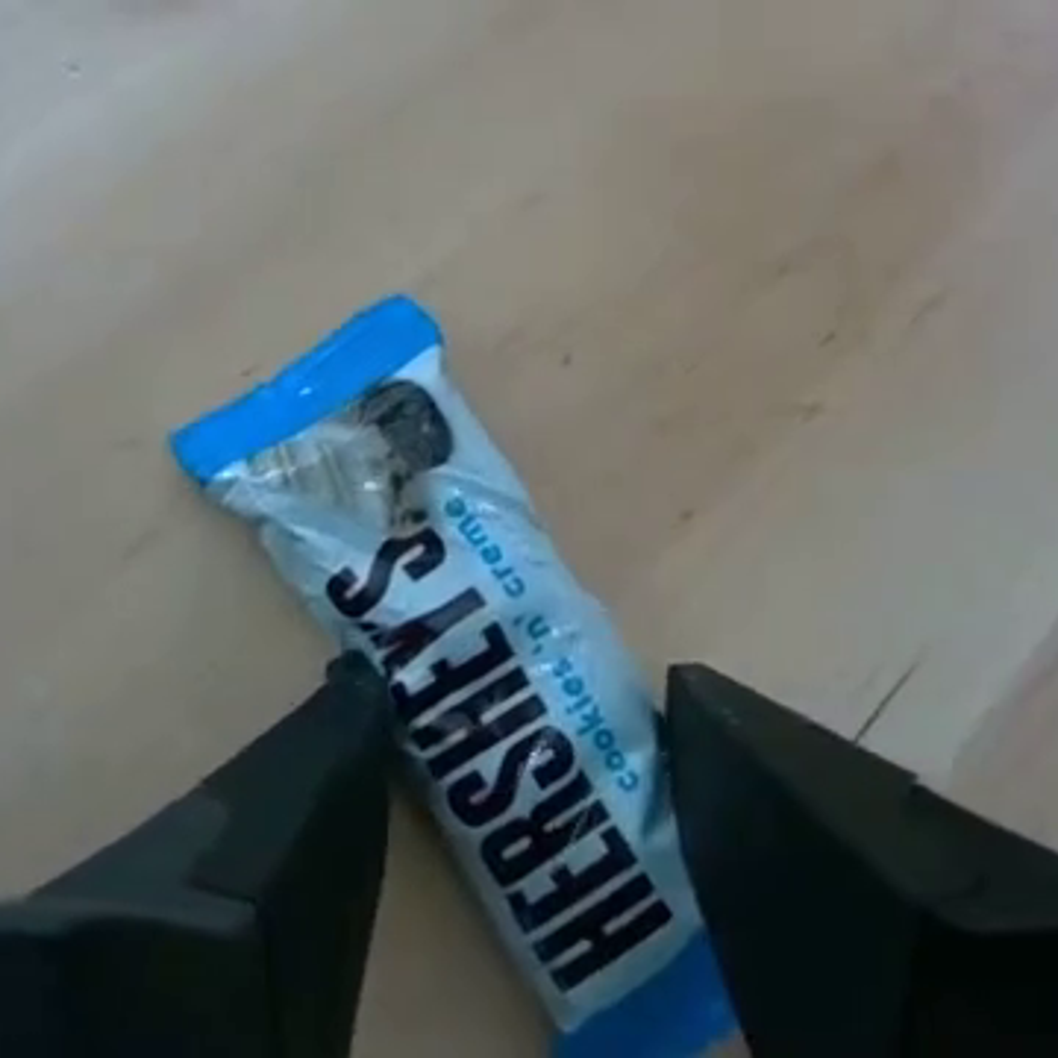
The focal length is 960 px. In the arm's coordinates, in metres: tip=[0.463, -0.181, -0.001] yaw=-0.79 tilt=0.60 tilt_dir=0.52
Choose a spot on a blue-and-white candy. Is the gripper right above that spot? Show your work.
Blue-and-white candy: pixel (465, 648)
Spot straight below the gripper: (531, 703)
Error right in the image ≈ -0.010 m
Error up in the image ≈ 0.006 m
Image right, in the arm's axes = (cos(yaw), sin(yaw)) = (cos(-0.79), sin(-0.79)) = (0.704, -0.710)
Image up, in the arm's axes = (-sin(yaw), cos(yaw)) = (0.710, 0.704)
Move = error right × image right + error up × image up = -0.010 × (0.704, -0.710) + 0.006 × (0.710, 0.704) = (-0.003, 0.011) m
Target = tip + move = (0.463, -0.181) + (-0.003, 0.011) = (0.460, -0.170) m
Distance to move = √((-0.003)² + 0.011²) = 0.011 m
Lined up (within 0.02 m)? 0.011 < 0.02, so yes
